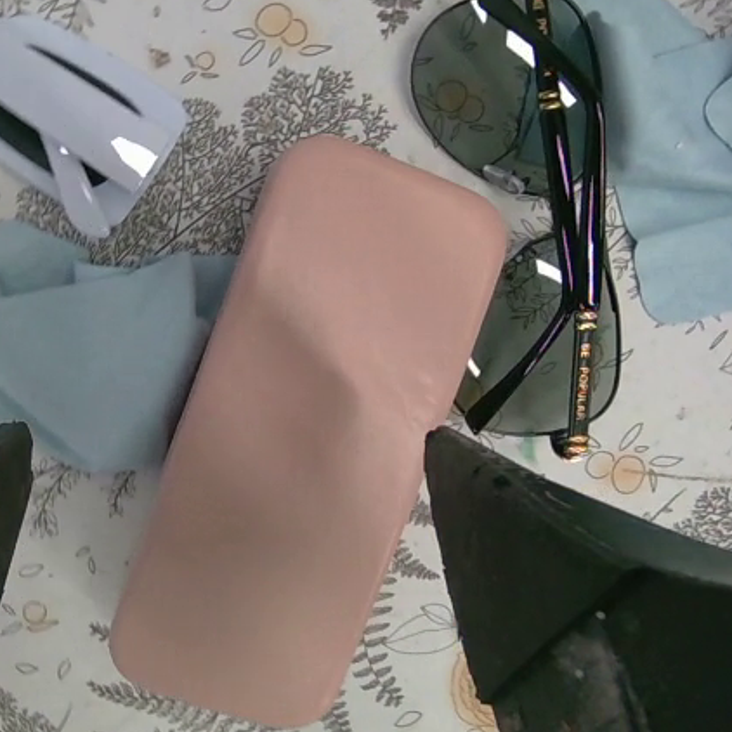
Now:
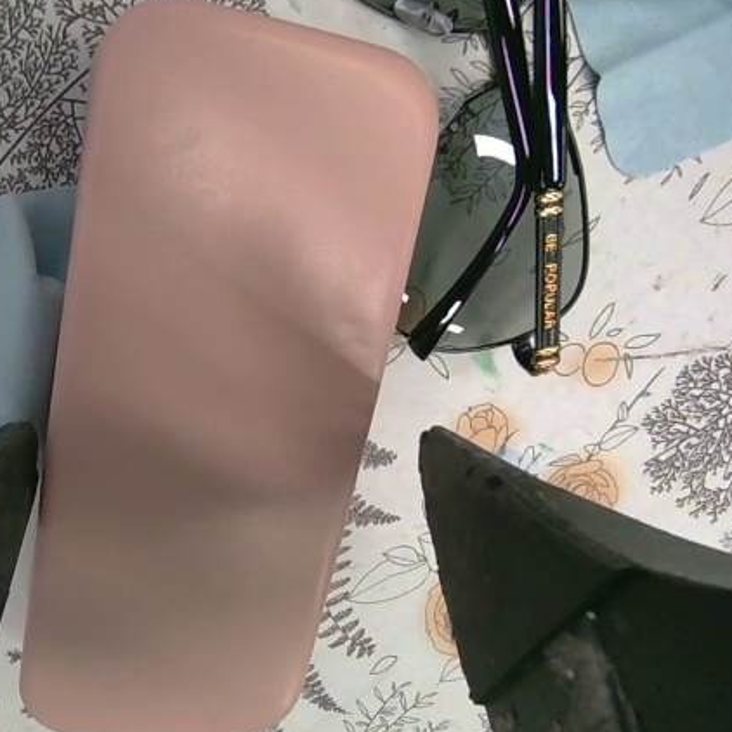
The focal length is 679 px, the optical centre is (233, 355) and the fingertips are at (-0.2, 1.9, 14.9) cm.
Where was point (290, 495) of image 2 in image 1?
[347, 524]
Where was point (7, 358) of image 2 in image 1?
[161, 368]
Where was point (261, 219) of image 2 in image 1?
[365, 295]
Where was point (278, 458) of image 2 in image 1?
[342, 490]
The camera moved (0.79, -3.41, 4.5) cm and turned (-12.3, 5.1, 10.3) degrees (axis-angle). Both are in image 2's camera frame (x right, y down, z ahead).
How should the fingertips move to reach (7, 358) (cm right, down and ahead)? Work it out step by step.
Same point in image 1: (161, 368)
Lens distortion: small
Corrected for the turn = (161, 368) rotated by (12.3, -5.1, -10.3) degrees = (88, 239)
Disparity in y = 239 - 358 = -119 px
Pixels from centre = 239 - 355 = -116 px
Depth = (focal length × move down - pixels from centre × move ahead) / disparity = (679 × (-3.41) - (-116) × 4.5) / (-119) = (-2315.39 - (-522)) / (-119) = -1793.39 / (-119) = 15.1 cm
Right of the camera = (x - centre x) × depth / focal length = (7 - 233) × 15.1 / 679 = -5.0 cm
Down from the camera = (y - centre y) × depth / focal length = (358 - 355) × 15.1 / 679 = 0.1 cm
Offset = (right, down, depth) - fingertips = (-5.0, 0.1, 15.1) - (-0.2, 1.9, 14.9) = (-4.8, -1.8, 0.2) cm
Would closing now pinch that exact spot? maybe
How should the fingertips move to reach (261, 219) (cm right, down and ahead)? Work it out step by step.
Same point in image 1: (365, 295)
Lens distortion: small
Corrected for the turn = (365, 295) rotated by (12.3, -5.1, -10.3) degrees = (281, 127)
Disparity in y = 127 - 219 = -92 px
Pixels from centre = 127 - 355 = -228 px
Depth = (focal length × move down - pixels from centre × move ahead) / disparity = (679 × (-3.41) - (-228) × 4.5) / (-92) = (-2315.39 - (-1026)) / (-92) = -1289.39 / (-92) = 14.0 cm
Right of the camera = (x - centre x) × depth / focal length = (261 - 233) × 14.0 / 679 = 0.6 cm
Down from the camera = (y - centre y) × depth / focal length = (219 - 355) × 14.0 / 679 = -2.8 cm
Offset = (right, down, depth) - fingertips = (0.6, -2.8, 14.0) - (-0.2, 1.9, 14.9) = (0.8, -4.7, -0.9) cm
Would closing now pinch that exact spot? no
